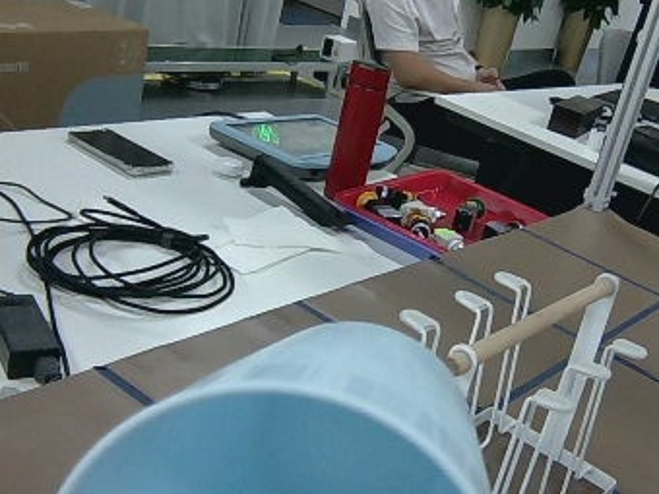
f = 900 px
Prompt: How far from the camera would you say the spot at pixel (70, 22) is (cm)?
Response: Approx. 323.0cm

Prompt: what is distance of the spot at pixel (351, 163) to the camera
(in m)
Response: Approx. 1.419m

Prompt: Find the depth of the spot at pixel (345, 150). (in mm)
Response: Approx. 1415mm

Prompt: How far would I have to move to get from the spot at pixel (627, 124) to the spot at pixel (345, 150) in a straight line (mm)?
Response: Approx. 440mm

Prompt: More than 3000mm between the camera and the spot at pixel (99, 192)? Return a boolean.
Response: False

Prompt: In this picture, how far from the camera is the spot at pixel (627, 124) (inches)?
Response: Approx. 53.2in

